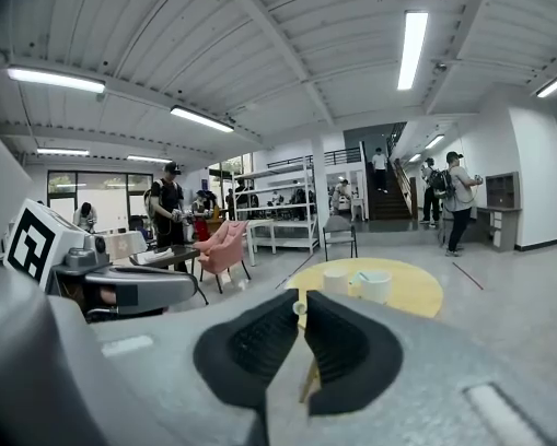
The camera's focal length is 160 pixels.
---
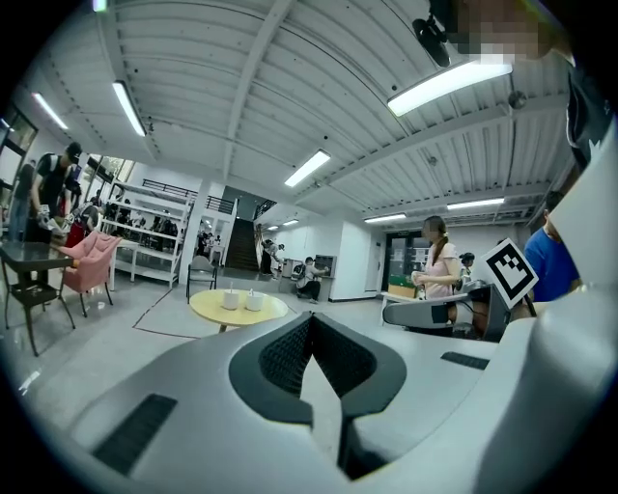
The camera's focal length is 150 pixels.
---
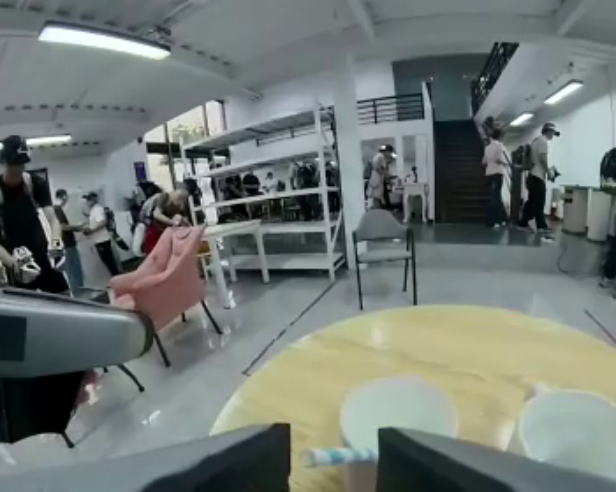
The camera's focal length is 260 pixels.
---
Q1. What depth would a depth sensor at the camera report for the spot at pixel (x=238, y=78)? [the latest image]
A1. Its depth is about 11.7 ft.

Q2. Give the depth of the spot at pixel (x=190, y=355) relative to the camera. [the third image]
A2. The camera is 6.0 ft from the spot at pixel (x=190, y=355).

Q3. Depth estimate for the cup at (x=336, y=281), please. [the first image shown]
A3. Maybe 1.7 ft.

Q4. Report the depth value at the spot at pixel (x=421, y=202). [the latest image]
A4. Around 16.6 ft.

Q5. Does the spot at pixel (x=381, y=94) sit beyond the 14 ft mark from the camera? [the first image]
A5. No.

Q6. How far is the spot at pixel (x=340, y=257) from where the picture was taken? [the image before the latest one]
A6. The camera is 14.1 ft from the spot at pixel (x=340, y=257).

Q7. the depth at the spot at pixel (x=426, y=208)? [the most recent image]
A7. That's 16.0 ft.

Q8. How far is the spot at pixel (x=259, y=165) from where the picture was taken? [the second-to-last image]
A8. That's 9.9 ft.

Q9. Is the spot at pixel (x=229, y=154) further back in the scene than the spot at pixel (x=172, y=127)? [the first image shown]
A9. Yes.

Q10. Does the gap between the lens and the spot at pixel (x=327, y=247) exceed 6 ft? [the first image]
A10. Yes.

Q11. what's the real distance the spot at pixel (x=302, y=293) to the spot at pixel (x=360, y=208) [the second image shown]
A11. Somewhere around 10.6 ft.

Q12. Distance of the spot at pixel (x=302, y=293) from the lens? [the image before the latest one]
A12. 13.4 ft, roughly.

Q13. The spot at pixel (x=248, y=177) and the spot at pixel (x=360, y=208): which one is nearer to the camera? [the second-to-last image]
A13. The spot at pixel (x=248, y=177), it seems.

